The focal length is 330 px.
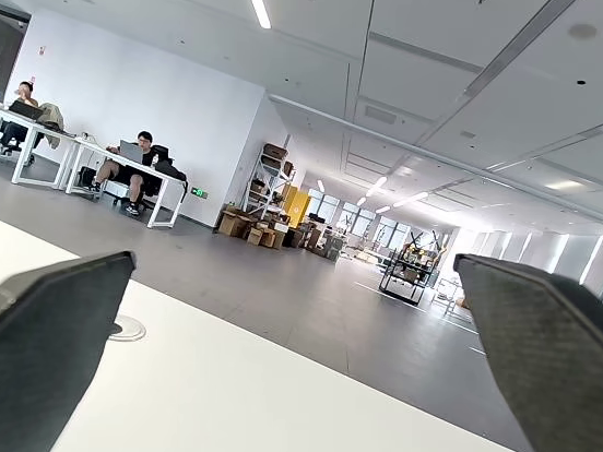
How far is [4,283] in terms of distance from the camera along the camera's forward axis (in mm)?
61

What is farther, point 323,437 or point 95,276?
point 323,437

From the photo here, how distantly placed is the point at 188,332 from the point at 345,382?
21.9cm

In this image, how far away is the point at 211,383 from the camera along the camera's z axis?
1.063 feet

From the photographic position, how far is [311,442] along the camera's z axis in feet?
0.969

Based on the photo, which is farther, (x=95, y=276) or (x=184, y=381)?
(x=184, y=381)

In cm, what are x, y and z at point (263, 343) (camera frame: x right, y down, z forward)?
(-5.3, 16.5, 45.8)

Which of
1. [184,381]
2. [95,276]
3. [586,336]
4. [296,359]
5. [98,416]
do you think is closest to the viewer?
[586,336]

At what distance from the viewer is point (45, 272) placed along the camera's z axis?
65 millimetres

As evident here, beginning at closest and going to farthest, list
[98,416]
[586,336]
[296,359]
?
[586,336]
[98,416]
[296,359]

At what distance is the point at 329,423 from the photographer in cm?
33.9

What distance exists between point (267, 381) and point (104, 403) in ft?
0.554

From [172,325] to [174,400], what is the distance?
14.0cm

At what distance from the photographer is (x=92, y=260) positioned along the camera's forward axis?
0.258 ft

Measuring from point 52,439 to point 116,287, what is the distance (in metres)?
0.036

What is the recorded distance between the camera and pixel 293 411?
1.088 ft

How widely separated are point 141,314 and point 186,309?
0.074 metres

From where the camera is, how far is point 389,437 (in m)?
0.356

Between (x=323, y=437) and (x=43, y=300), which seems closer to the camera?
(x=43, y=300)

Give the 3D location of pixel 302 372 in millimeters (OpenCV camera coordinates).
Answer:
(1, 190, 421)

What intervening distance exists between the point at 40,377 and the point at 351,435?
0.345 meters

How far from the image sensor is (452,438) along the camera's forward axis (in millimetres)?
402

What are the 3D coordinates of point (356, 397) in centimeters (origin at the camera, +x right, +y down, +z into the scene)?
(7.0, 21.9, 41.5)
